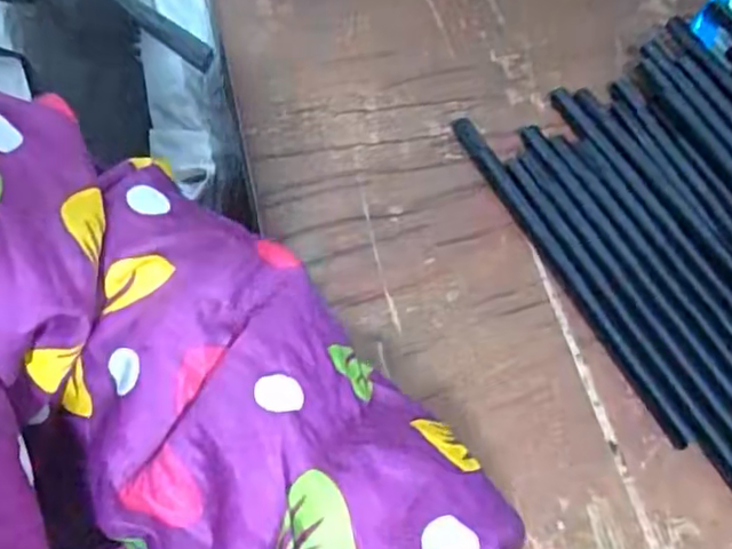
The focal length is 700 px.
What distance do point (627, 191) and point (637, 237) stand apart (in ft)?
0.109

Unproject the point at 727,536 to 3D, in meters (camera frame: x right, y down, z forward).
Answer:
(0.177, 0.128, 0.341)

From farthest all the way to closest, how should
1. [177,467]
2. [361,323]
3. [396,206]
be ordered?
[396,206] > [361,323] > [177,467]

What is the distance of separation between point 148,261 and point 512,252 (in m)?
0.227

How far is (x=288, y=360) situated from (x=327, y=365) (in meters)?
0.019

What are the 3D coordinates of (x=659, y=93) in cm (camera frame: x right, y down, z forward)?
(19.8, -12.3, 47.3)

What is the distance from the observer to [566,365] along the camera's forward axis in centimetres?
37.9

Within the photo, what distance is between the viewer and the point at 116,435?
0.797 feet

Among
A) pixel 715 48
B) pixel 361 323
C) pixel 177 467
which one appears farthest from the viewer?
pixel 715 48

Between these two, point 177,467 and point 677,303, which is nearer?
point 177,467

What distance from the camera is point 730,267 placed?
0.415 meters

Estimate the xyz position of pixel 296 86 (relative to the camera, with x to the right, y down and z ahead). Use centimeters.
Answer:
(-4.6, -12.5, 46.3)

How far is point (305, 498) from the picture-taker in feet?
0.670

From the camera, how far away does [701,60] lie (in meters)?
0.497

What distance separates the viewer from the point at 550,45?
0.501 meters

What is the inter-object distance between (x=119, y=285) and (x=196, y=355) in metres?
0.041

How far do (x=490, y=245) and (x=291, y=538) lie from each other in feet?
0.819

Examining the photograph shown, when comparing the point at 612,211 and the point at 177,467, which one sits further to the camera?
the point at 612,211

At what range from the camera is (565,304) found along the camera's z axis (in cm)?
39.7

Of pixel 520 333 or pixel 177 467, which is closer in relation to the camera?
pixel 177 467

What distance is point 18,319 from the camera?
0.660 ft

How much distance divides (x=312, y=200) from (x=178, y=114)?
0.168 m

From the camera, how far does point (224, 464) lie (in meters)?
0.216
